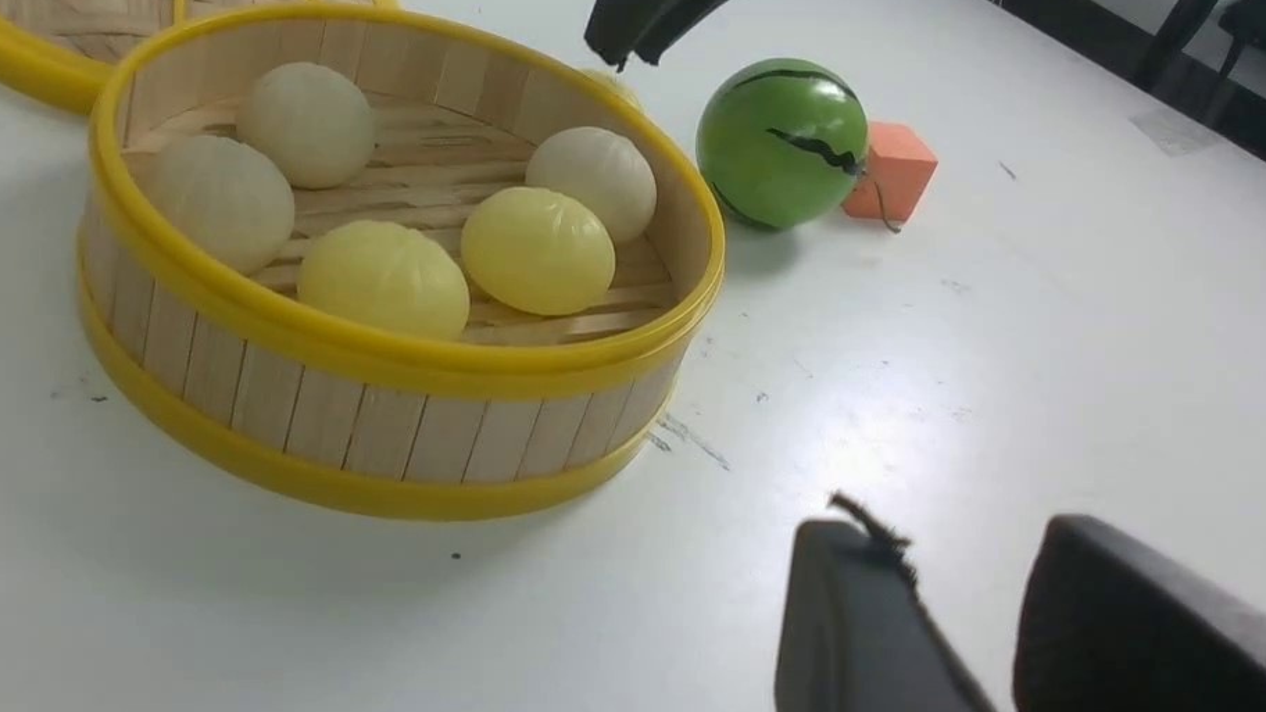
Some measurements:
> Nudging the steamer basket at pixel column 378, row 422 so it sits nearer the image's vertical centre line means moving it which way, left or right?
right
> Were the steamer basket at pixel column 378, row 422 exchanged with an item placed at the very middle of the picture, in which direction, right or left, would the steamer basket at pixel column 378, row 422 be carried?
right
